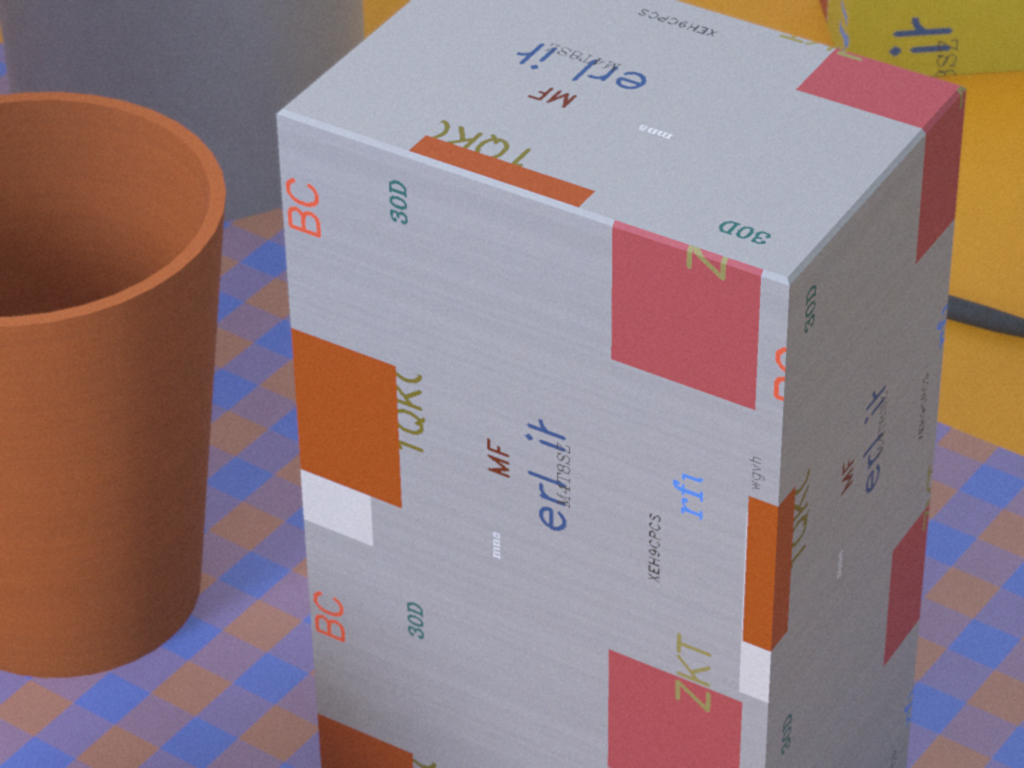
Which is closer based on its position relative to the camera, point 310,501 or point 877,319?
point 877,319

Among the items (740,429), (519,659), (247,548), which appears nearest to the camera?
(740,429)

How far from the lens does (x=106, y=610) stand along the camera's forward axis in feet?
2.140

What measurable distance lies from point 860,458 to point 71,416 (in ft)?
0.508

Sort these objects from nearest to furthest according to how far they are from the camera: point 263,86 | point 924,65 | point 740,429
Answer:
point 740,429 → point 263,86 → point 924,65

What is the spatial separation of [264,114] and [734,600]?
10.76 inches

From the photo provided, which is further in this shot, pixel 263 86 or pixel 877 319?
pixel 263 86

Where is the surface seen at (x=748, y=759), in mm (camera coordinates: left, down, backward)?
(-41, 66, -563)

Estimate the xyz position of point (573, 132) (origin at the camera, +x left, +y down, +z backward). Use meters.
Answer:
(-0.010, -0.041, -0.530)

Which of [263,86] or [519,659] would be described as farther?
[263,86]

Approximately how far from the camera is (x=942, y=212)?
550 mm

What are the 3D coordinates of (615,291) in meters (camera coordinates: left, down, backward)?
(-0.017, -0.015, -0.518)

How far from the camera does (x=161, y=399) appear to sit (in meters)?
0.623

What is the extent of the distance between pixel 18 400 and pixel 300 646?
9.5 cm

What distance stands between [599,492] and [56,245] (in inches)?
6.76

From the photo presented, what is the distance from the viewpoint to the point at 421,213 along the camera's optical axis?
1.745 ft

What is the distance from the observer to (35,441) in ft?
2.015

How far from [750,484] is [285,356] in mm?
241

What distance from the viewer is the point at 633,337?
522mm

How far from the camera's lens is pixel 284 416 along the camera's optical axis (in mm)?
730

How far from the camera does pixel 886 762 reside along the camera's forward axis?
24.63 inches

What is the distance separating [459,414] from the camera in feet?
1.817
